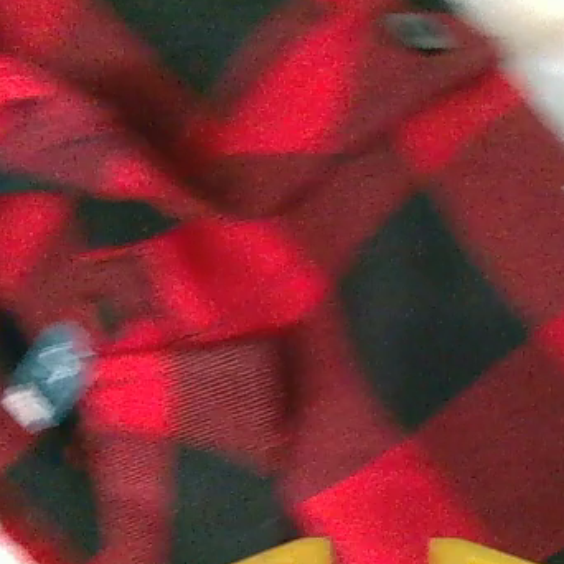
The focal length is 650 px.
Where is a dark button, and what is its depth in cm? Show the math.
Pixel: (418, 30)
Endpoints: (391, 32), (449, 32)
Span in the image = 449 − 391 = 58 px
Actual span ≈ 1.2 cm
Distance = focal length × actual span / span in the image = 650 × 1.2 / 58 = 13.4 cm
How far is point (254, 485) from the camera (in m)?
0.152
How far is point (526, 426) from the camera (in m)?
0.135
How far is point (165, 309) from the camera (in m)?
0.148
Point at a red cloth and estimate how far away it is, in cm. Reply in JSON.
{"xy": [169, 137], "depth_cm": 14.7}
